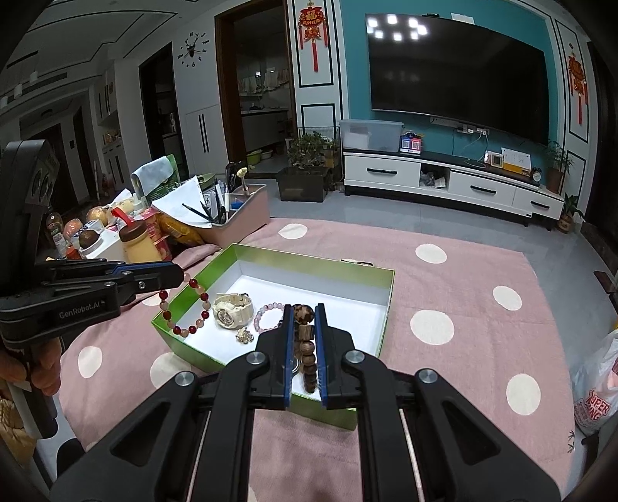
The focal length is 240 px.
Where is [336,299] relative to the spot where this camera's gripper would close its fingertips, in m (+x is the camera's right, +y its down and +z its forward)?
(0.048, 0.041, 0.243)

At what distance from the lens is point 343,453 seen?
17.8cm

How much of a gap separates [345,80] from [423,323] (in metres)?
2.041

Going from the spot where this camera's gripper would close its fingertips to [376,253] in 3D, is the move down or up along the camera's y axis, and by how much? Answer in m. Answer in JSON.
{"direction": "up", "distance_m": 0.030}

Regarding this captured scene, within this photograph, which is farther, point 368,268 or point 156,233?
point 156,233

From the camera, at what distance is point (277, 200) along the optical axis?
1.948 m

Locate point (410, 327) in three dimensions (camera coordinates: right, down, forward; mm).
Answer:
(154, 113, 313)

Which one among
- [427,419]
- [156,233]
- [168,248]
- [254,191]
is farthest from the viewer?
[254,191]

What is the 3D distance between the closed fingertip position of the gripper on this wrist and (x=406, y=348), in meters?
0.228

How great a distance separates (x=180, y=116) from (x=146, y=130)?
3.088 ft

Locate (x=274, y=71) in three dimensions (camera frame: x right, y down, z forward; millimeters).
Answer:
(-533, -3052, 3182)

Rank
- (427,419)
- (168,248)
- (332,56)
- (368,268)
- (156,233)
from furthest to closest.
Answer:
(332,56)
(168,248)
(156,233)
(368,268)
(427,419)

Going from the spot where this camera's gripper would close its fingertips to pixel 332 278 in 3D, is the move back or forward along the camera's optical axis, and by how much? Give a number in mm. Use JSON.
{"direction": "forward", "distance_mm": 231}

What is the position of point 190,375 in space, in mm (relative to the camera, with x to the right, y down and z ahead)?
(-37, 40, 62)

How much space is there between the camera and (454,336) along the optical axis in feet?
0.932

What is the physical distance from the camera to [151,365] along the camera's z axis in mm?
272

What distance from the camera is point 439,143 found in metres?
1.628

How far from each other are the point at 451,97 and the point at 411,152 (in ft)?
2.065

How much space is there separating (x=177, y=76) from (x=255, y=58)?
1725mm

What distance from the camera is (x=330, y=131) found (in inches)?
76.22

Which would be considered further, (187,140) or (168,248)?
(187,140)

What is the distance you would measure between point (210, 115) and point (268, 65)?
1891mm

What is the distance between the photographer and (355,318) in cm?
33.8

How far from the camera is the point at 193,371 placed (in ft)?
0.892

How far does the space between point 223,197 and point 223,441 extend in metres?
0.548

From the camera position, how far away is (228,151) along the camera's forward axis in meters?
2.487

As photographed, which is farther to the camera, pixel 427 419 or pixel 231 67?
pixel 231 67
